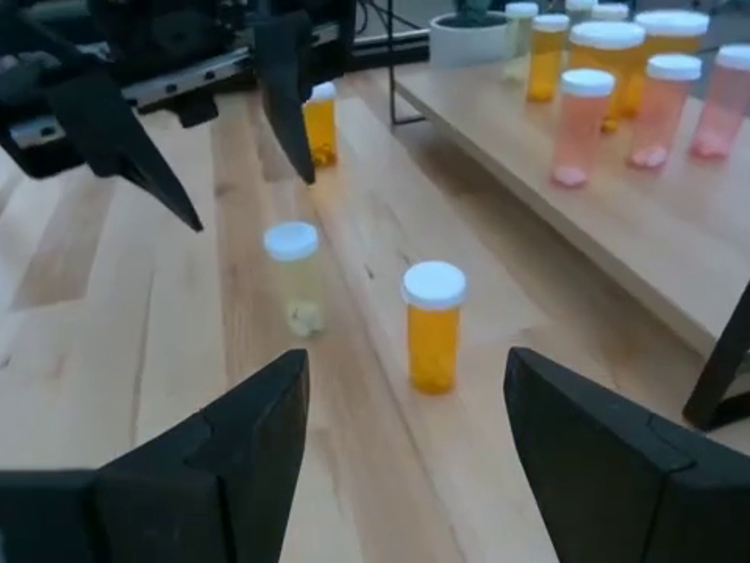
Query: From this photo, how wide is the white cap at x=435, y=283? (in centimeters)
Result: 2.6 centimeters
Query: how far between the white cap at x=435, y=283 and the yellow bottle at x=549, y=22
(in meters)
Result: 0.284 meters
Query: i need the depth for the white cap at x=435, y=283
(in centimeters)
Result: 21.7 centimeters
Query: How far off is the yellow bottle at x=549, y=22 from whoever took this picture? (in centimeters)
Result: 38.5 centimeters
